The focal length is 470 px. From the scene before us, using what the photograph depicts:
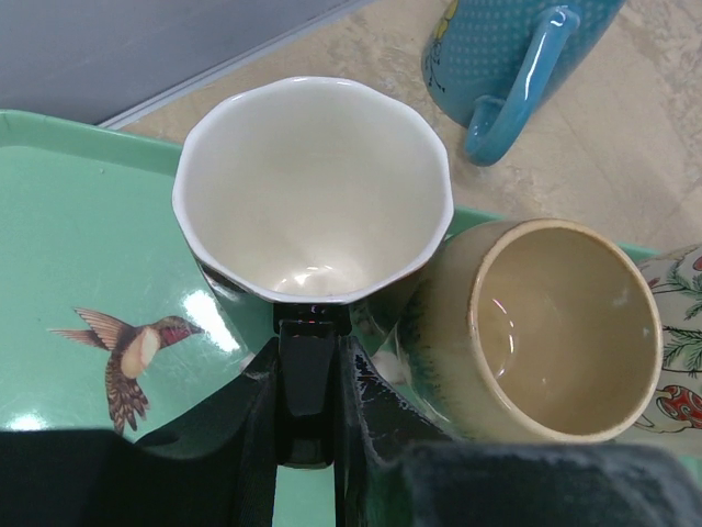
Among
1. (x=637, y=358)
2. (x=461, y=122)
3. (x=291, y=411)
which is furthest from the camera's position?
(x=461, y=122)

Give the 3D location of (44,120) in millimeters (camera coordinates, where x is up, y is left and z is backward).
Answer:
(69, 148, -223)

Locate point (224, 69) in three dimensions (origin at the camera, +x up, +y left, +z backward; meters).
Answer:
(0.112, 0.074, -0.272)

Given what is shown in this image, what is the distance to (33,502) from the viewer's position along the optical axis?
0.030m

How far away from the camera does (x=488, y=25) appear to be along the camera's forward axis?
23.8 centimetres

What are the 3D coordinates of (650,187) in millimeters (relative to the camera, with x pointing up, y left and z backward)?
(51, -202, -319)

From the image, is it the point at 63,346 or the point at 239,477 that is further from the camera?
the point at 63,346

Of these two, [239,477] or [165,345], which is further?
[165,345]

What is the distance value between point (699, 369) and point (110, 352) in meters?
0.251

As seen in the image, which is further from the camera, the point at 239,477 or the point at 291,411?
the point at 291,411

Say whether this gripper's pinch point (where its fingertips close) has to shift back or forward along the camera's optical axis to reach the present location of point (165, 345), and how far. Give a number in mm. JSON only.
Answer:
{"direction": "forward", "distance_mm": 78}

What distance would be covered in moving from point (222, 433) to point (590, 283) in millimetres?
180

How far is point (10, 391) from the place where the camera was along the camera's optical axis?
0.678 ft

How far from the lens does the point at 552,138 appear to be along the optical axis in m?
0.309

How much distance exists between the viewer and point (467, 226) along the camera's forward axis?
0.270 m

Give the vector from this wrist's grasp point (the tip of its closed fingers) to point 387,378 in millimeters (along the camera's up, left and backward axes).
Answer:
(-33, -29, -97)

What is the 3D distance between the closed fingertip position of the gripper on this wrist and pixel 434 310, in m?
0.057

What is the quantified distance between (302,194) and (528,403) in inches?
5.75

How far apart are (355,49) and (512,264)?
0.539 feet

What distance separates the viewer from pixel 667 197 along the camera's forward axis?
321 millimetres

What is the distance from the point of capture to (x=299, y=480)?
0.742ft

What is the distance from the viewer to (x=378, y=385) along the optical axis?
0.340 feet

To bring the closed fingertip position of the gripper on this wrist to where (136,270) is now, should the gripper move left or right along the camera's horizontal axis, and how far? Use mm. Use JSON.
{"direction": "left", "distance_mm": 95}

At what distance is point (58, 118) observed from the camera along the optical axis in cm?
22.4

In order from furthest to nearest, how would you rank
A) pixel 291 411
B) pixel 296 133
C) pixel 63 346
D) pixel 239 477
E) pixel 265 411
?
1. pixel 63 346
2. pixel 296 133
3. pixel 291 411
4. pixel 265 411
5. pixel 239 477

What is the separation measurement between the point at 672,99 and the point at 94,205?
0.387 metres

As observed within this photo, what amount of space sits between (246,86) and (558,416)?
0.233m
